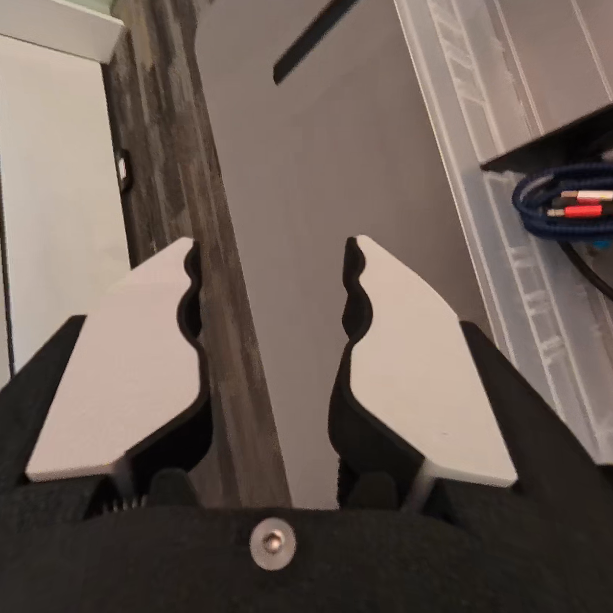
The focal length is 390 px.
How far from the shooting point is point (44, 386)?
0.07m

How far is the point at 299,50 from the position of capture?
1.234 ft

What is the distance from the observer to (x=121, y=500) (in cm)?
6.6

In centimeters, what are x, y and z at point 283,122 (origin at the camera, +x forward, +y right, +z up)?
(40.5, -2.7, 20.1)

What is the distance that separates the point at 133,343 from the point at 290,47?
0.41 metres

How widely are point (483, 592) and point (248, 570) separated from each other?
0.089 ft

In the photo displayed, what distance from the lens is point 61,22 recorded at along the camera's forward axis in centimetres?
235.5

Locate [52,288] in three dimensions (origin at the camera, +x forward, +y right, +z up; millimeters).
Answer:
(2266, -1548, 129)

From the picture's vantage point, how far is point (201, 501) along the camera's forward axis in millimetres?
2211

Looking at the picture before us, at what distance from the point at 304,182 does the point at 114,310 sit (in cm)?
33.4

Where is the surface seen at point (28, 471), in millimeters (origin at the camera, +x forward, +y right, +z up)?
(60, -43, -25)

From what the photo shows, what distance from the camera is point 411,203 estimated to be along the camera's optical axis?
0.32m

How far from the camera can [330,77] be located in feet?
1.16

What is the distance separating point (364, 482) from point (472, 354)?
0.04 metres

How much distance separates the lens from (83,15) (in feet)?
7.73

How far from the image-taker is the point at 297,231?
41.0cm
